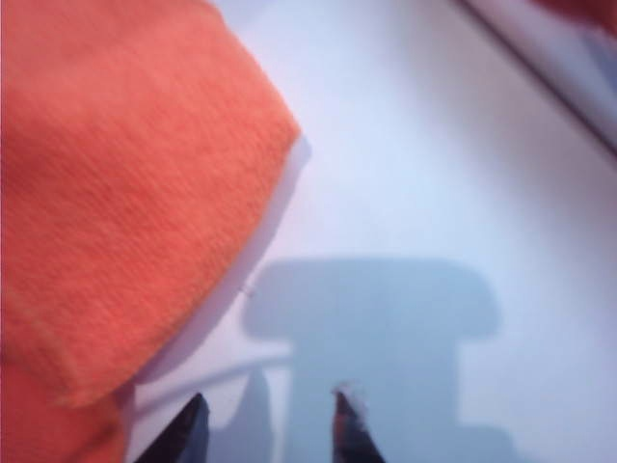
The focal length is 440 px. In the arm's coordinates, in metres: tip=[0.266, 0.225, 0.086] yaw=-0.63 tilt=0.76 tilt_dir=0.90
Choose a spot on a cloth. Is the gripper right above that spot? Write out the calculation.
Cloth: pixel (125, 194)
Going straight down, the gripper lands at: (282, 373)
Error right in the picture: about -0.040 m
Error up in the picture: about 0.048 m
Picture right, in the arm's axes = (cos(yaw), sin(yaw)) = (cos(-0.63), sin(-0.63)) = (0.808, -0.589)
Picture up, in the arm's axes = (-sin(yaw), cos(yaw)) = (0.589, 0.808)
Move = error right * picture right + error up * picture up = -0.040 * (0.808, -0.589) + 0.048 * (0.589, 0.808) = (-0.004, 0.062) m
Target = tip + move = (0.266, 0.225) + (-0.004, 0.062) = (0.262, 0.287) m
Distance to move = sqrt((-0.004)^2 + 0.062^2) = 0.062 m
Lined up (within 0.02 m)? 0.062 >= 0.02, so no
